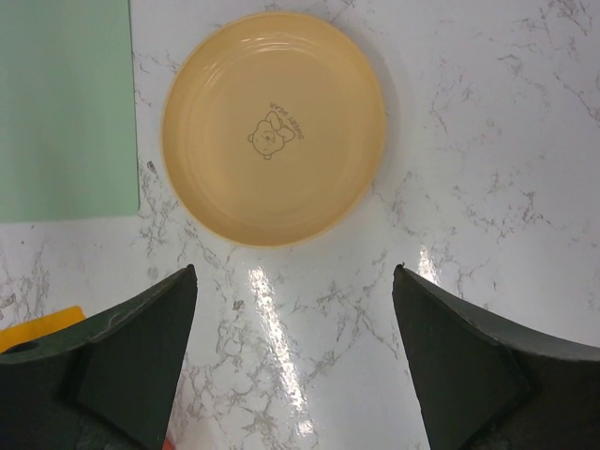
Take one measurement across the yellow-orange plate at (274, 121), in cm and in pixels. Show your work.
Physical size ~ 19.6 cm
Edge pixels: (162, 129), (383, 129)
Size in the image = 383 - 162 = 221 px
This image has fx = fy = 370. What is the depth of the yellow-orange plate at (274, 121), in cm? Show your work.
Depth = focal length * physical size / size in the image = 370 * 19.6 / 221 = 32.8 cm
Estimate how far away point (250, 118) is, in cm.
33.1
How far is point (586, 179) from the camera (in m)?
0.28
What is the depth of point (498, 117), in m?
0.29
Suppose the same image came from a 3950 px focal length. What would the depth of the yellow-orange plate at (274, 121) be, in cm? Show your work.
Depth = focal length * physical size / size in the image = 3950 * 19.6 / 221 = 350.3 cm
